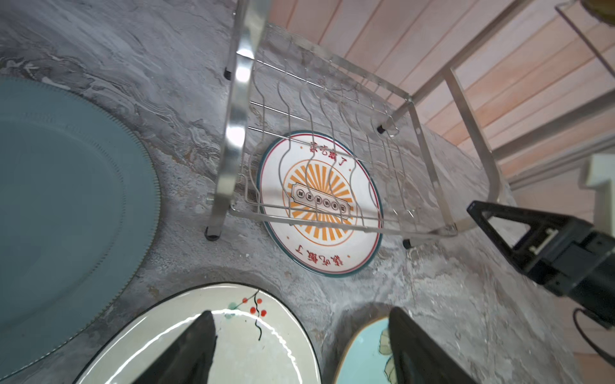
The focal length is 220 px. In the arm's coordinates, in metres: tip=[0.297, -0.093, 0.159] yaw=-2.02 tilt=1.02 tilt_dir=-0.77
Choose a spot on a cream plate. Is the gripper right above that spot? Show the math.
Cream plate: pixel (233, 332)
Where the gripper would land: (236, 317)
Error right in the picture ≈ -0.001 m
Error up in the picture ≈ -0.011 m
Picture right, in the arm's axes = (cos(yaw), sin(yaw)) = (cos(-2.02), sin(-2.02)) = (-0.434, -0.901)
Picture up, in the arm's axes = (-sin(yaw), cos(yaw)) = (0.901, -0.434)
Move = error right × picture right + error up × picture up = -0.001 × (-0.434, -0.901) + (-0.011) × (0.901, -0.434) = (-0.009, 0.006) m
Target = tip + move = (0.297, -0.093) + (-0.009, 0.006) = (0.288, -0.087) m
Distance to move = √((-0.009)² + 0.006²) = 0.011 m
Lined up (within 0.02 m)? 0.011 < 0.02, so yes
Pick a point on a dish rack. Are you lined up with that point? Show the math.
Dish rack: pixel (233, 132)
Where the gripper would land: (236, 317)
Error right in the picture ≈ -0.041 m
Error up in the picture ≈ 0.092 m
Picture right, in the arm's axes = (cos(yaw), sin(yaw)) = (cos(-2.02), sin(-2.02)) = (-0.434, -0.901)
Picture up, in the arm's axes = (-sin(yaw), cos(yaw)) = (0.901, -0.434)
Move = error right × picture right + error up × picture up = -0.041 × (-0.434, -0.901) + 0.092 × (0.901, -0.434) = (0.101, -0.003) m
Target = tip + move = (0.297, -0.093) + (0.101, -0.003) = (0.398, -0.096) m
Distance to move = √(0.101² + (-0.003)²) = 0.101 m
Lined up (within 0.02 m)? 0.101 ≥ 0.02, so no
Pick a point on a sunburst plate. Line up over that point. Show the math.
Sunburst plate: pixel (319, 202)
Where the gripper would land: (236, 317)
Error right in the picture ≈ 0.100 m
Error up in the picture ≈ 0.137 m
Picture right, in the arm's axes = (cos(yaw), sin(yaw)) = (cos(-2.02), sin(-2.02)) = (-0.434, -0.901)
Picture up, in the arm's axes = (-sin(yaw), cos(yaw)) = (0.901, -0.434)
Move = error right × picture right + error up × picture up = 0.100 × (-0.434, -0.901) + 0.137 × (0.901, -0.434) = (0.080, -0.150) m
Target = tip + move = (0.297, -0.093) + (0.080, -0.150) = (0.377, -0.243) m
Distance to move = √(0.080² + (-0.150)²) = 0.170 m
Already lined up (within 0.02 m)? 0.170 ≥ 0.02, so no
